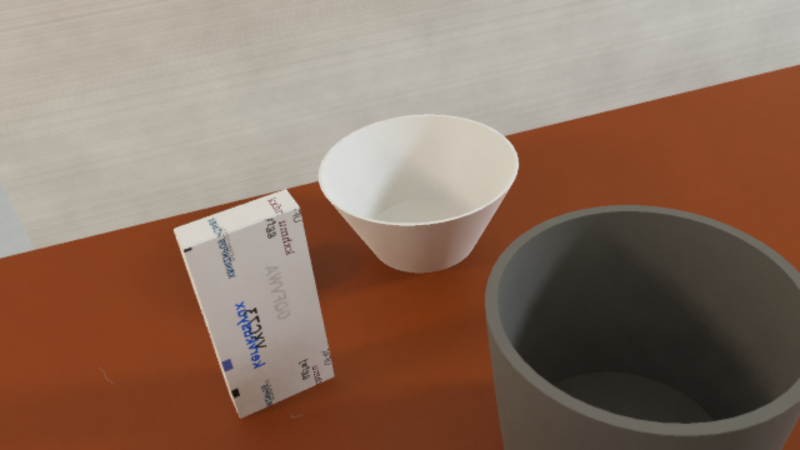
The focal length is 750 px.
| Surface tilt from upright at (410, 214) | 90 deg |
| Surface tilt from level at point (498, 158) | 65 deg |
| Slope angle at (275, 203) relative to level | 0 deg |
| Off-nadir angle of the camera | 53 deg |
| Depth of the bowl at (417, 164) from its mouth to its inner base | 5 centimetres |
